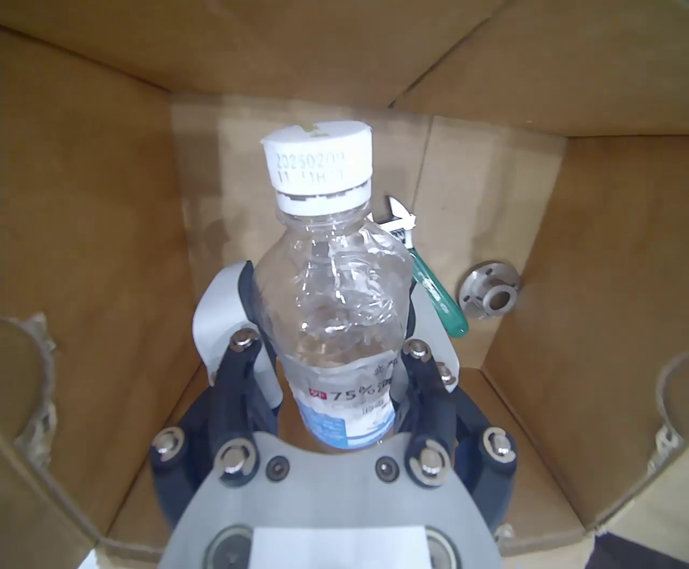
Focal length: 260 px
- What's the z-distance of the metal flange at (490,296) from the camera? Roughly is fine.
- It's 8 inches away.
- In this image, is the white cap at (317,161) over 1 inch away from the camera?
- yes
- Is the point at (173,344) in front of the cardboard box at (92,215), as seen from the camera?
- no
- What's the depth of the point at (90,240) in this frame? Roughly is fine.
- It's 5 inches away.
